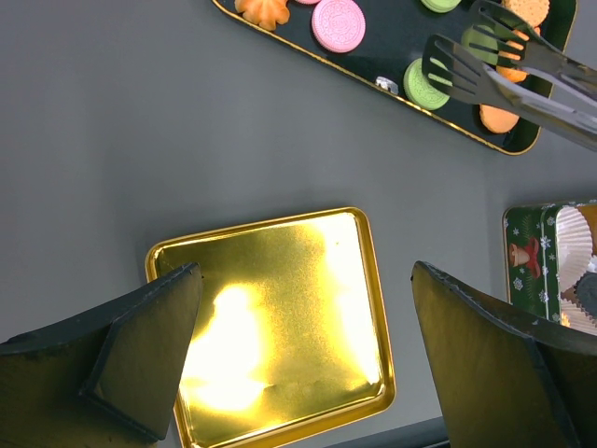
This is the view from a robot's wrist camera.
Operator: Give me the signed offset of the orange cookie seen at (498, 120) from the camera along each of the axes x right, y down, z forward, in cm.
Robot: (17.9, -9.5, 33.1)
